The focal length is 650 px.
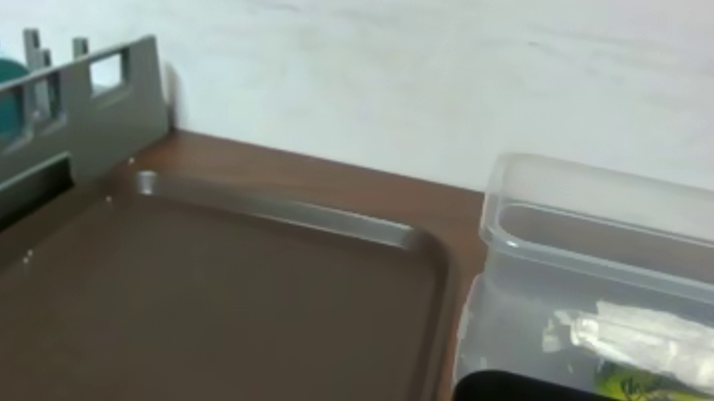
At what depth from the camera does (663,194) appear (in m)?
0.425

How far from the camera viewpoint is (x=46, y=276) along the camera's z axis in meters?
0.413

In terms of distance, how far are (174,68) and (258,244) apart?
26.0 cm

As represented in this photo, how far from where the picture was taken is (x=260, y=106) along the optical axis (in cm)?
64.4

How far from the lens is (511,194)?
403 millimetres

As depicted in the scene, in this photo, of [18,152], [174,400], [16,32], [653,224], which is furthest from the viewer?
[16,32]

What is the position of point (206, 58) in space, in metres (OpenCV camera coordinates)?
(-0.147, -0.137, 0.639)

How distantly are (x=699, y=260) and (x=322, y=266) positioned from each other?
0.249 metres

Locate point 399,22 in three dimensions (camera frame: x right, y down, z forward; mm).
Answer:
(37, -154, 579)

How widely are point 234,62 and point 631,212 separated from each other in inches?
15.36

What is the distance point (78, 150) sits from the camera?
0.525m

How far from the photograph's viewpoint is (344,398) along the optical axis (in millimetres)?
344

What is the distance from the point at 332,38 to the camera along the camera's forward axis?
60.0 centimetres

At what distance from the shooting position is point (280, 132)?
2.128 ft

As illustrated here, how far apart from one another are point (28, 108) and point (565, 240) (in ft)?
1.261

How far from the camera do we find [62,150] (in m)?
0.506

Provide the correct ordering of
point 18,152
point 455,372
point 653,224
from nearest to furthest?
point 455,372 < point 653,224 < point 18,152

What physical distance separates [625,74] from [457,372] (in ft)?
1.040

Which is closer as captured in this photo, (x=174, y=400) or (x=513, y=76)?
(x=174, y=400)

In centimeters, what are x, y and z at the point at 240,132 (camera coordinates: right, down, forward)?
(-11.8, -6.8, 66.0)

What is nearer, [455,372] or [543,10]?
[455,372]
